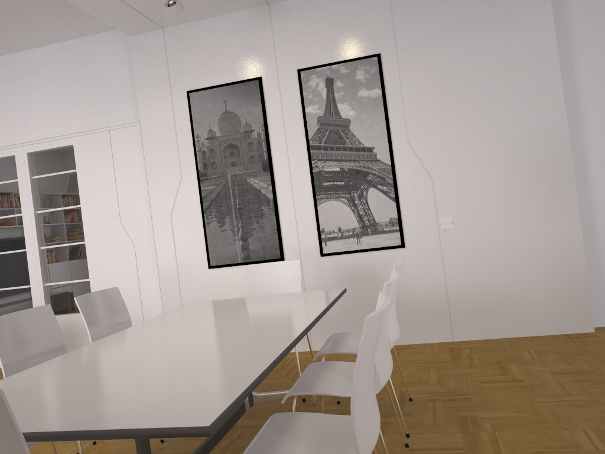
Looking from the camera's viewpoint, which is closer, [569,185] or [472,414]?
[472,414]

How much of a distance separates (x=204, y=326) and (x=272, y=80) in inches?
112

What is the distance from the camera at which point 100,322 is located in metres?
3.50

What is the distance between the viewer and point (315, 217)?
194 inches

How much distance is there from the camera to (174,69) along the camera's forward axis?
17.2ft

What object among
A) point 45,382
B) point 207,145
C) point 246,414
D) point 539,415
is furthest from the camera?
point 207,145

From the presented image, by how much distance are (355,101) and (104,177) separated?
281 centimetres

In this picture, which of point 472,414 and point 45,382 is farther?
point 472,414

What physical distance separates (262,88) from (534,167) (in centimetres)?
256

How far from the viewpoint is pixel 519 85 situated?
4503 millimetres

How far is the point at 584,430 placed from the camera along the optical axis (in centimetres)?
265

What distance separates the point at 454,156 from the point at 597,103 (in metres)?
1.28

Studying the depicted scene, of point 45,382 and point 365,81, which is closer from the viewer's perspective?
point 45,382

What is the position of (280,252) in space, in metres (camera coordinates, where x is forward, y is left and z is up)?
(5.01, 0.21, -0.35)

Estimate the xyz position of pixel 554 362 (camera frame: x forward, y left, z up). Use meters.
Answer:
(3.75, -1.80, -1.05)

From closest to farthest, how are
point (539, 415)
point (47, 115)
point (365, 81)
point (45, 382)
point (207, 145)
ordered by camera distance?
point (45, 382)
point (539, 415)
point (365, 81)
point (207, 145)
point (47, 115)

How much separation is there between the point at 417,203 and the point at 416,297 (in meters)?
0.85

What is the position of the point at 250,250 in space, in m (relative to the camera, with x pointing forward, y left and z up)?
(5.07, 0.51, -0.33)

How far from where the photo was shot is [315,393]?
230 cm

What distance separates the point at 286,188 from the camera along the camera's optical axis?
16.4ft

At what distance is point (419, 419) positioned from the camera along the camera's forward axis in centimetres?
305

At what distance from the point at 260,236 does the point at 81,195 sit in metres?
2.15

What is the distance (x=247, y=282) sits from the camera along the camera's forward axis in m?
4.16
